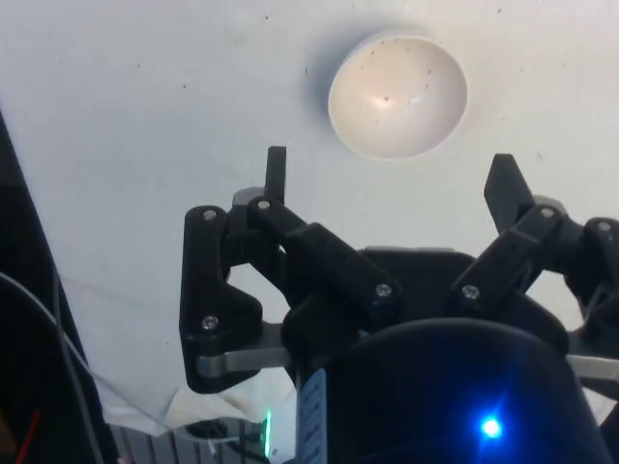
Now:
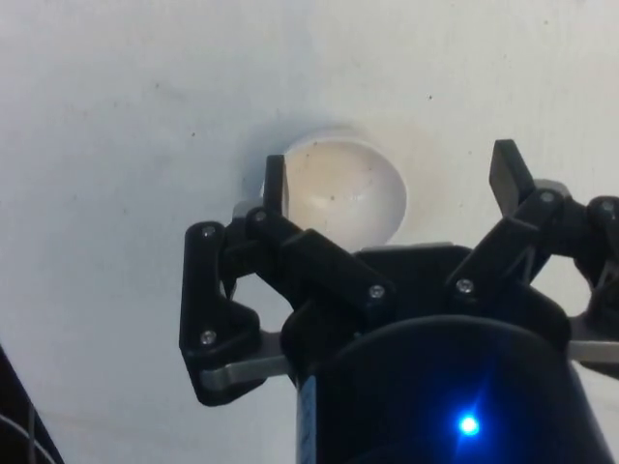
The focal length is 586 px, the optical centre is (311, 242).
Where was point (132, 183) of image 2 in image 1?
[197, 61]
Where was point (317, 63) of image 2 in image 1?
out of view
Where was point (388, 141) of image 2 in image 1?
[451, 48]
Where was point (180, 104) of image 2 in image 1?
out of view
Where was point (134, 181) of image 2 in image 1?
[199, 59]
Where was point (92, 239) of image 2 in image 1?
[145, 114]
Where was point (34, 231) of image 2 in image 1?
[88, 99]
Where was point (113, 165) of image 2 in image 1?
[181, 40]
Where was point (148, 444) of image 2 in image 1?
[161, 320]
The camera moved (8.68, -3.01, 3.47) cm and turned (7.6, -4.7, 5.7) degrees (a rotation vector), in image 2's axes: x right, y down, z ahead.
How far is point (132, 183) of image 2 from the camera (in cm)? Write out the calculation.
Same point in image 1: (197, 61)
Lens distortion: small
Without the rotation = (197, 61) rotated by (-7.6, 4.7, -5.7) degrees = (236, 154)
Disparity in x = 236 - 132 = 104 px
Pixels from centre = 236 - 311 = -75 px
Depth = (focal length * move right - pixels from centre * move ahead) / disparity = (586 * 8.68 - (-75) * 3.47) / 104 = (5086.48 - (-260.25)) / 104 = 5346.73 / 104 = 51.4 cm
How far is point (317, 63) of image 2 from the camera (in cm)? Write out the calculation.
Same point in image 1: out of view, so can't triangulate
Depth ≈ 45.1 cm
